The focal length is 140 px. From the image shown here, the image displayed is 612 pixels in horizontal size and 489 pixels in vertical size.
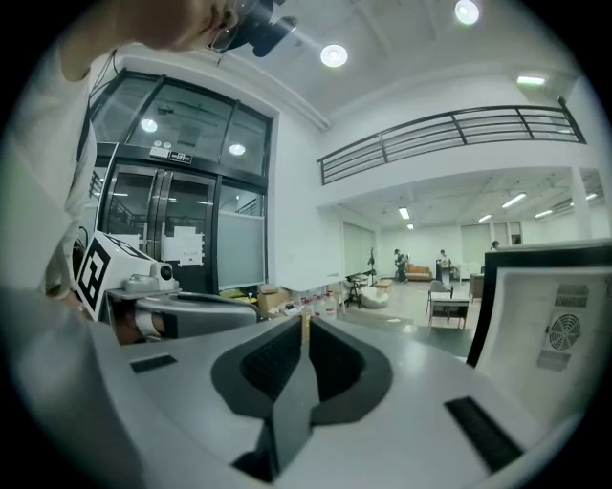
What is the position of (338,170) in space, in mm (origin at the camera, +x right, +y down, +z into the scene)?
(689, -1773, 3133)

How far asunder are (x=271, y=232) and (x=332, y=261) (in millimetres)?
1864

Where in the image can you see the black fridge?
[555, 326]

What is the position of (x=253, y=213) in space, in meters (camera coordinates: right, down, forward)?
(-1.033, -0.605, 2.577)

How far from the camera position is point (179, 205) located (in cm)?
158.5

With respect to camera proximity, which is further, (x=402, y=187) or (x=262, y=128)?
(x=262, y=128)

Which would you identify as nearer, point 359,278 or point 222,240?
point 222,240

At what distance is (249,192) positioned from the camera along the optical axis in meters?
2.518

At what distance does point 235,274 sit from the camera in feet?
7.279

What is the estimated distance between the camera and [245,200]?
2.467 m

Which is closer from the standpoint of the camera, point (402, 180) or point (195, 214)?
point (195, 214)

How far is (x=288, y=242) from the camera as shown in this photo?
8.781ft

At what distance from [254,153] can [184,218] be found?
6.227 ft

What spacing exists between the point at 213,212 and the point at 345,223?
3763 mm

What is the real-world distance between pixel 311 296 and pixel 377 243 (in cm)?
540.3

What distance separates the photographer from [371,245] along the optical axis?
6.293 m

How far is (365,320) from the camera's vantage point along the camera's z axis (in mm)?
2569

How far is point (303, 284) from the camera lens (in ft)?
8.065
